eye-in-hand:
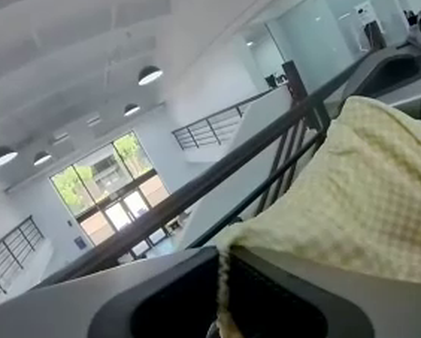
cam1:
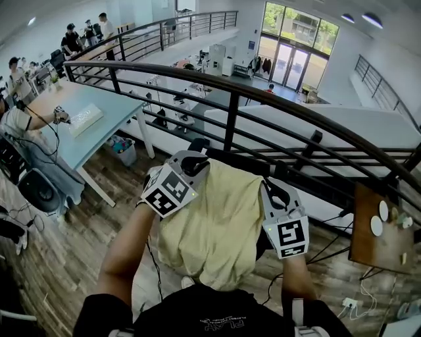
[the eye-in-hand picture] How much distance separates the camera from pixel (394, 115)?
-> 0.5ft
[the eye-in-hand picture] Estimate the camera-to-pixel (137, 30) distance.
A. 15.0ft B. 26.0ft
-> A. 15.0ft
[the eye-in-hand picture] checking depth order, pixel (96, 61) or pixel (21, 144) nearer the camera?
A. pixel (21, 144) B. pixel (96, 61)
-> B. pixel (96, 61)
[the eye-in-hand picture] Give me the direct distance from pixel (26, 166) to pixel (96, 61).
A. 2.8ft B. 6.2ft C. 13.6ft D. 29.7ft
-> C. 13.6ft
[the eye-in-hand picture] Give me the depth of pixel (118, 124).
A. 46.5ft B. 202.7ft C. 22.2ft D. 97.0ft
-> C. 22.2ft
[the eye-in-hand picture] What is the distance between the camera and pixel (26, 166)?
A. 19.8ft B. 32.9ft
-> A. 19.8ft
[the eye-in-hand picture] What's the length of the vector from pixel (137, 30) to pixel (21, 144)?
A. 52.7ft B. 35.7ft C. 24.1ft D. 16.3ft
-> D. 16.3ft
